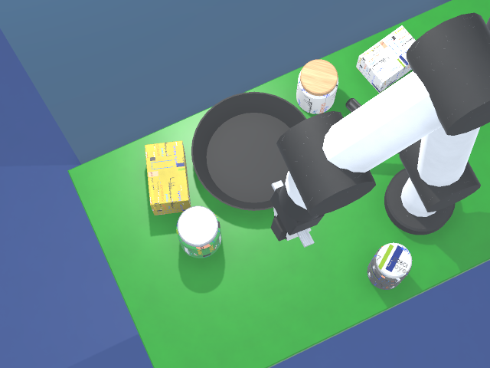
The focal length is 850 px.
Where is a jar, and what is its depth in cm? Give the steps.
Pixel: (390, 266)
Opposite edges: (374, 256), (404, 276)
Size in the image = √((404 - 374)² + (276 - 256)²) = 36 px
Physical size ≈ 6.2 cm
Depth = focal length · physical size / size in the image = 850 · 6.2 / 36 = 146.4 cm
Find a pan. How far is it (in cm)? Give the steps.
Pixel: (243, 148)
Opposite edges: (224, 203), (261, 92)
Size in the image = √((261 - 224)² + (203 - 92)²) = 117 px
Physical size ≈ 23.4 cm
Depth = focal length · physical size / size in the image = 850 · 23.4 / 117 = 170.0 cm
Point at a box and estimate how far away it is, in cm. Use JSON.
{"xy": [387, 59], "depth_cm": 167.1}
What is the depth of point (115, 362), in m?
2.438
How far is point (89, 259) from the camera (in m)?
2.527
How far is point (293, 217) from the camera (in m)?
1.240
